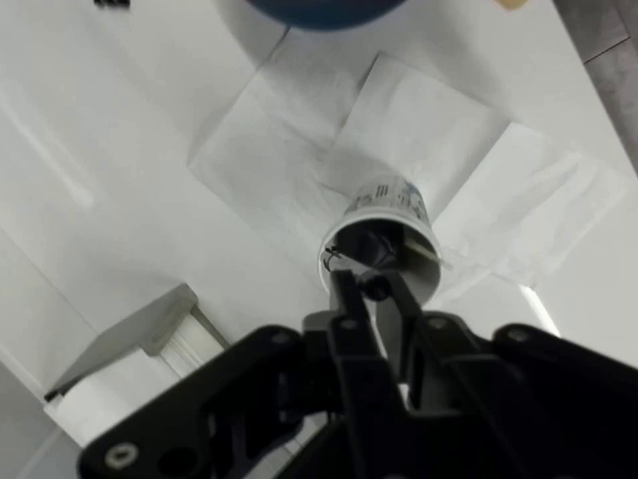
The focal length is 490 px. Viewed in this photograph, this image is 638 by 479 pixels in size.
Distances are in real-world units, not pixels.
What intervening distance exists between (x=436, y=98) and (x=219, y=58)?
0.627 feet

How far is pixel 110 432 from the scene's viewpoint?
0.287 ft

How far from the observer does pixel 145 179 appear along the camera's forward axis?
19.71 inches

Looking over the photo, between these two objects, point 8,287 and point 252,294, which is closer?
point 252,294

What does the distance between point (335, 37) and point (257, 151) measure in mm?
124

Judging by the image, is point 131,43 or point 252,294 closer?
point 131,43

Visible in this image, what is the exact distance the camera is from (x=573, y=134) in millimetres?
409

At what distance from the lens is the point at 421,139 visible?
1.413 ft

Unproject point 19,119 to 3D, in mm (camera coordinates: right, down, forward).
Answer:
(-318, -128, 496)

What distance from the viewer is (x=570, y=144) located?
41.4 cm

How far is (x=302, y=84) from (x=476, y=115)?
14.8 centimetres

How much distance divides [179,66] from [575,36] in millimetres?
1051

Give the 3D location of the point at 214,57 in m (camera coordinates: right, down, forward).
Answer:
(-0.093, -0.162, 0.430)

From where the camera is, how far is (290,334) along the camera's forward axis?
121 millimetres

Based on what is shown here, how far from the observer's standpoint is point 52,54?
1.495ft

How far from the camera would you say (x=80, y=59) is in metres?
0.454

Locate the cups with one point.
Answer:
(384, 200)

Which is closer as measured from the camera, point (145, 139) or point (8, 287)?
point (145, 139)
